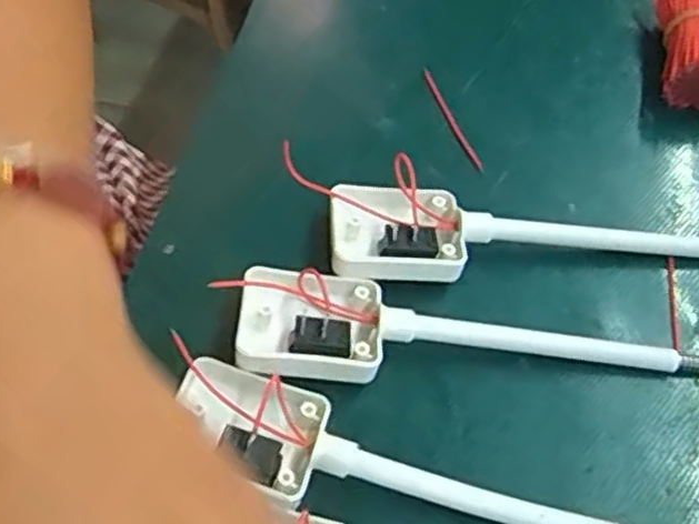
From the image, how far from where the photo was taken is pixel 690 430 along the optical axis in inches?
10.48

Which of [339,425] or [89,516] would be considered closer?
[89,516]

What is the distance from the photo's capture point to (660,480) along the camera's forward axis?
25.8cm

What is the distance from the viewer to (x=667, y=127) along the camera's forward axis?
13.14 inches

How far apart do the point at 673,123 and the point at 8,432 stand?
28.8cm

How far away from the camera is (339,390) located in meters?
0.26

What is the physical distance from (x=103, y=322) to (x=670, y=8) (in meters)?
0.29

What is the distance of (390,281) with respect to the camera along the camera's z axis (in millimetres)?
277

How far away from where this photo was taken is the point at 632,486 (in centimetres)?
25.7

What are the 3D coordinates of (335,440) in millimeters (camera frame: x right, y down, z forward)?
(-4, 55, 243)

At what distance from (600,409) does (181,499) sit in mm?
161

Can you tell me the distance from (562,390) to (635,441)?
0.092 ft

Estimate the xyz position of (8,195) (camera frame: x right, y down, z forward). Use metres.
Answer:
(-0.078, -0.015, 0.180)

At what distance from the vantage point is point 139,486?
156mm

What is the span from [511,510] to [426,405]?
4.3cm

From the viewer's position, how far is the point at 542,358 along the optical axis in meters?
0.28

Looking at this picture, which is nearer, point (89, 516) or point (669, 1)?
point (89, 516)

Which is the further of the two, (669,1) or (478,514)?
(669,1)

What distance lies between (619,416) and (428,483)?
0.07m

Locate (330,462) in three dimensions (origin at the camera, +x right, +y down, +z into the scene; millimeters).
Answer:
(-6, 61, 242)

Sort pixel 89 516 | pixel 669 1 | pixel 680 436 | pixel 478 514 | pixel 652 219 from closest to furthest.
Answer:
pixel 89 516, pixel 478 514, pixel 680 436, pixel 652 219, pixel 669 1

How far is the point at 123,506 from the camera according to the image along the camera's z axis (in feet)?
0.50

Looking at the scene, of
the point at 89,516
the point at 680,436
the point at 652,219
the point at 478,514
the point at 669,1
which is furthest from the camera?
the point at 669,1
